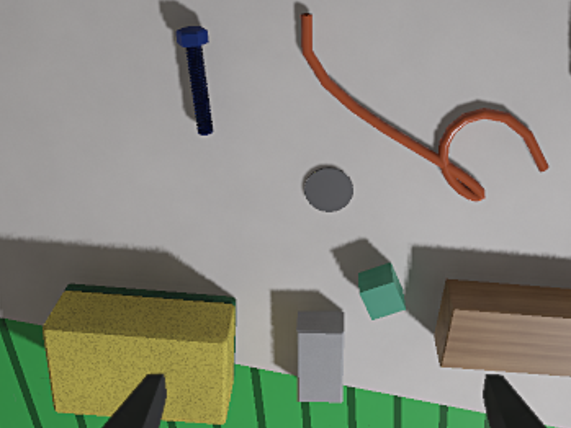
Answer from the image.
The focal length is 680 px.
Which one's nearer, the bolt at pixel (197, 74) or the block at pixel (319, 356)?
Going with the bolt.

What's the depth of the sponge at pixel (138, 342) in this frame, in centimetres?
Looks like 35.4 centimetres.

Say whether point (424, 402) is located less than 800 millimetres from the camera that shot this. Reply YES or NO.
YES.

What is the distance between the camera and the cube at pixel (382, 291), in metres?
Roughly 0.354 metres.

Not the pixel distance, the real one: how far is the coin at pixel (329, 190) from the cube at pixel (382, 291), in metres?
I get 0.060 metres.

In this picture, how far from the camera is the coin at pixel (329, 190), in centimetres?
Approximately 34.6 centimetres.

